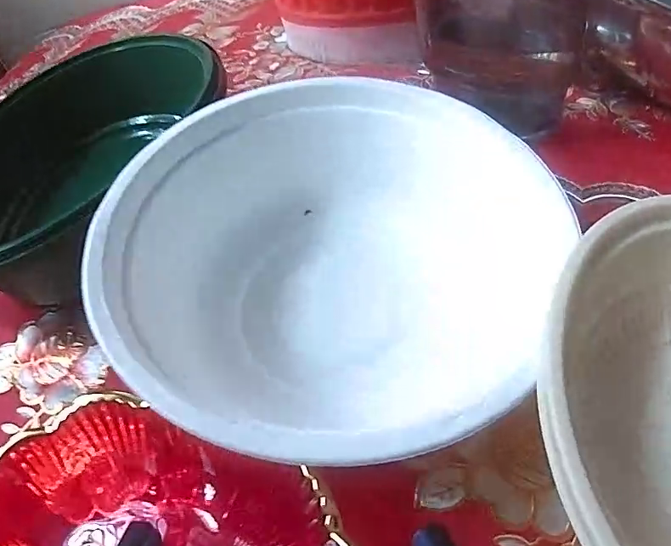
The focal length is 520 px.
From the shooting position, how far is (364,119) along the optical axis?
200 millimetres

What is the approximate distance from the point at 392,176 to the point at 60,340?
0.535ft

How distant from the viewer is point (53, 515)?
0.520 feet

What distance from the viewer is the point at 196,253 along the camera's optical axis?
7.48 inches

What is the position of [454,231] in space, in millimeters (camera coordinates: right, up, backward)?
(44, 16, -190)

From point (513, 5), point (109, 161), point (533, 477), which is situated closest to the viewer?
point (533, 477)

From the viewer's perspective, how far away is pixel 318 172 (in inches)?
8.39

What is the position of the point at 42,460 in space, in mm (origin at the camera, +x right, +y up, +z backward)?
(-106, -64, -158)

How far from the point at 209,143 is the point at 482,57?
0.412 ft

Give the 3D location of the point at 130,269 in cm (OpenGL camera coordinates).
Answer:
(-6.5, 0.3, -15.8)

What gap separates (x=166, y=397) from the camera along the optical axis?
12.0cm

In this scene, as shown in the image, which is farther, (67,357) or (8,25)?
(8,25)

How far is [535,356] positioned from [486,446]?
1.98 inches

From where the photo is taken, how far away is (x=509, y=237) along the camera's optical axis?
165 millimetres

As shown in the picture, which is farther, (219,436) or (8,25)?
(8,25)

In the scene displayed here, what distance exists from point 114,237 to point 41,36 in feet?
2.107

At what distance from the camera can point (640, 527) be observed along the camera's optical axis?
13.2 centimetres

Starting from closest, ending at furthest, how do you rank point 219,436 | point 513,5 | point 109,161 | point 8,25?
point 219,436
point 513,5
point 109,161
point 8,25

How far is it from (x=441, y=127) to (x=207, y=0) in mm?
387

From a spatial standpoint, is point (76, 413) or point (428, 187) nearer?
point (76, 413)

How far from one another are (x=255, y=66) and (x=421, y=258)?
0.215 metres

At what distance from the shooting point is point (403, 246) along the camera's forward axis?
20.4 centimetres

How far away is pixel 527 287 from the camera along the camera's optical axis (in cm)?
14.6
